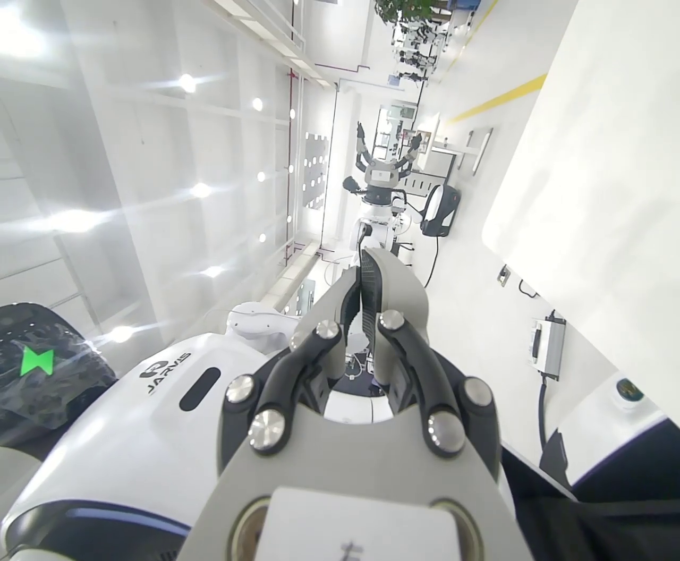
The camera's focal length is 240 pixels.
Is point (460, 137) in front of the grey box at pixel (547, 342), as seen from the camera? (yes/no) No
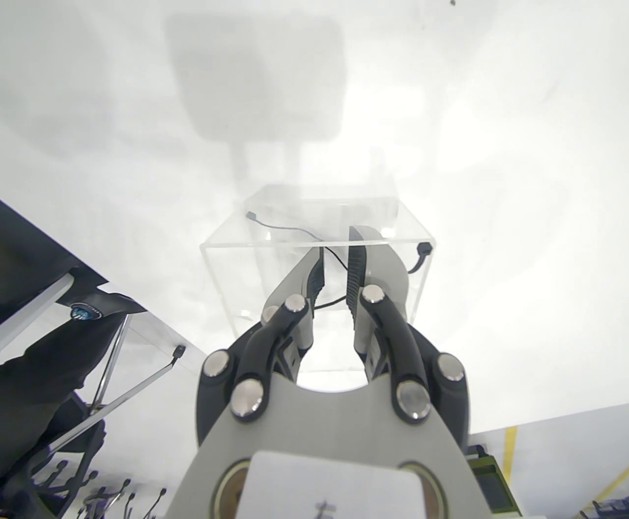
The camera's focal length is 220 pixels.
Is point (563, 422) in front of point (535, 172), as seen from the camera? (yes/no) No
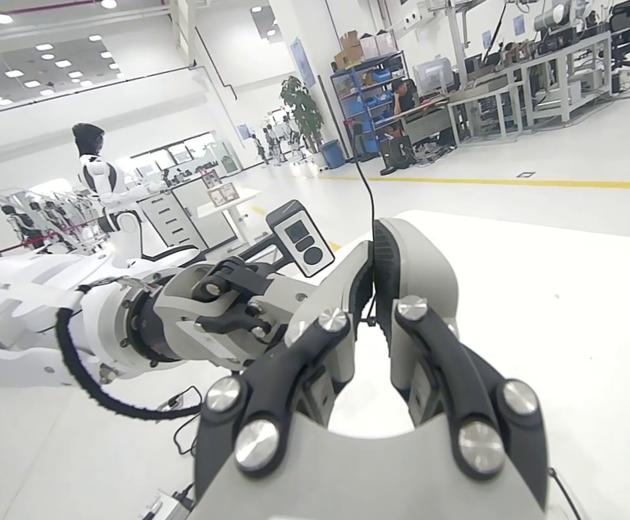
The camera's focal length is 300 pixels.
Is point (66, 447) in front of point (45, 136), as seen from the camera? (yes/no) Yes
